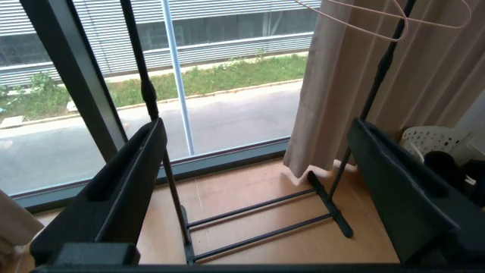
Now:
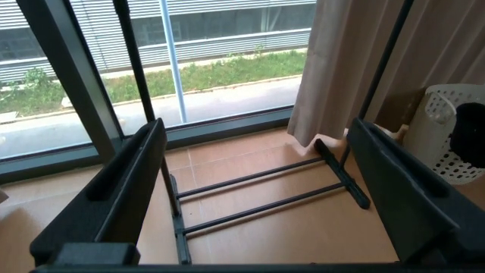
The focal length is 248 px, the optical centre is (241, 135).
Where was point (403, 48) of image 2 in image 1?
[404, 53]
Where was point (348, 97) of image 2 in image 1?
[350, 101]
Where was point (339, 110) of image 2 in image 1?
[340, 113]
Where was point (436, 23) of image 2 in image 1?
[437, 28]
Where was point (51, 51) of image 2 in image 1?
[58, 60]
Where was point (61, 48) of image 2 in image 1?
[67, 57]
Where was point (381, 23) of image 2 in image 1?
[382, 28]
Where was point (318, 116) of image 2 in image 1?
[319, 119]
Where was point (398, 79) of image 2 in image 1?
[399, 82]
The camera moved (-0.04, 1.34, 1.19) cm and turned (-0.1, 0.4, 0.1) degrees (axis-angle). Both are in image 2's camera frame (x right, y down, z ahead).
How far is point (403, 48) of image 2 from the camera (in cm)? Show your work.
Match in image 1: (404, 53)
Lens distortion: small
Corrected for the turn = (404, 53) rotated by (0.1, -0.4, -0.1) degrees = (401, 53)
Parallax in y = 53 − 48 = 5 px, too small to triangulate
Depth ≈ 97.6 cm
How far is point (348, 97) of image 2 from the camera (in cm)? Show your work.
Match in image 1: (350, 101)
Lens distortion: small
Corrected for the turn = (350, 101) rotated by (0.1, -0.4, -0.1) degrees = (348, 100)
Parallax in y = 100 − 97 = 3 px, too small to triangulate
Depth ≈ 109.8 cm
